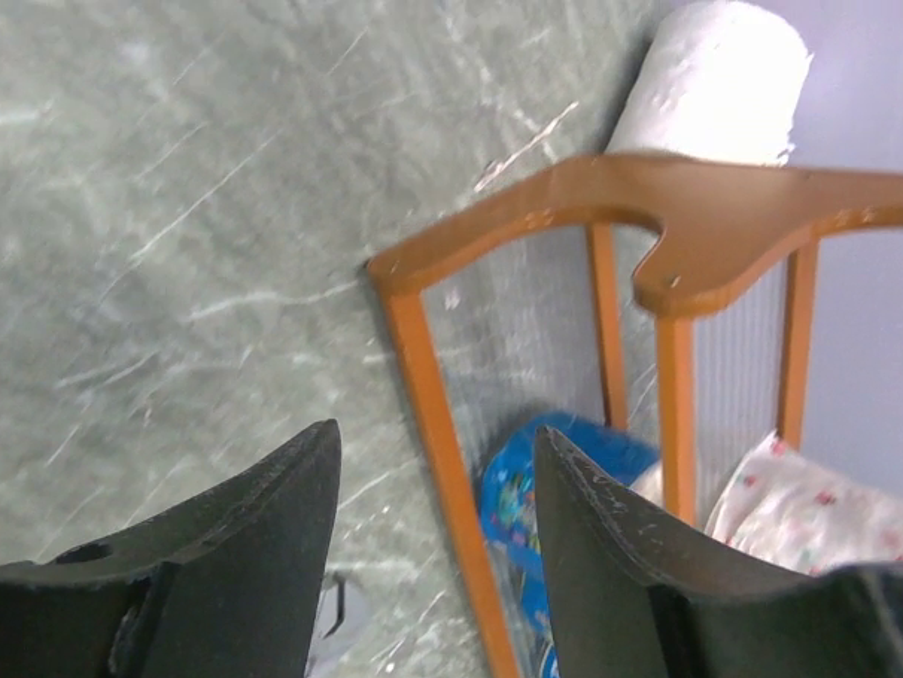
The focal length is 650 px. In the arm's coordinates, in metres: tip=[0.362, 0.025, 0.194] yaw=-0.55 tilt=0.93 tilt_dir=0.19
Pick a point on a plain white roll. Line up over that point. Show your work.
Plain white roll: pixel (711, 105)
Going straight down, the gripper lands at: (146, 306)
Error right in the image ≈ 0.299 m
Error up in the image ≈ 0.093 m
Image right, in the arm's axes = (cos(yaw), sin(yaw)) = (cos(-0.55), sin(-0.55)) = (0.853, -0.523)
Image up, in the arm's axes = (-sin(yaw), cos(yaw)) = (0.523, 0.853)
Move = error right × image right + error up × image up = 0.299 × (0.853, -0.523) + 0.093 × (0.523, 0.853) = (0.304, -0.077) m
New position = tip + move = (0.362, 0.025) + (0.304, -0.077) = (0.666, -0.052) m
Length of the move = √(0.304² + (-0.077)²) = 0.314 m
Lined up to begin with (within 0.02 m)? 0.314 ≥ 0.02, so no
